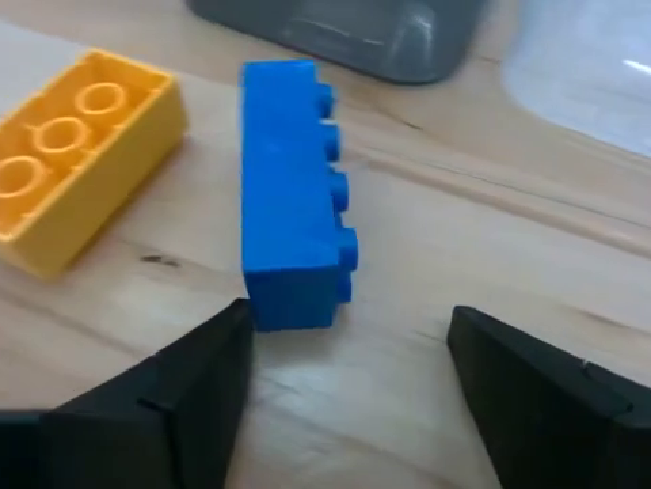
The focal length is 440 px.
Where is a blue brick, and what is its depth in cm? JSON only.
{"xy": [300, 246], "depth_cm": 7.8}
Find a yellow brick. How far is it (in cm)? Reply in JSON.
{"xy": [44, 177], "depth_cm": 9.2}
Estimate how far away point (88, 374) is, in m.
0.092
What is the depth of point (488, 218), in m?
0.118
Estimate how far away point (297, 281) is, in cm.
8.0
